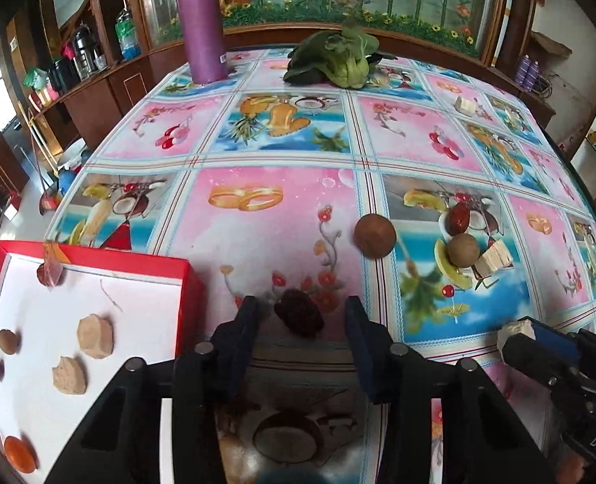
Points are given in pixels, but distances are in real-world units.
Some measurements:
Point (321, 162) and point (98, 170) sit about 23.1 cm from each other.
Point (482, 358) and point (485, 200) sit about 13.8 cm from each other.
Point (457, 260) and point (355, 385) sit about 9.7 cm from each other.
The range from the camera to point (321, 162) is 18.5 cm.
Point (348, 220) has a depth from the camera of 15.6 cm.
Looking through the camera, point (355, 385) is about 10.4 cm away.
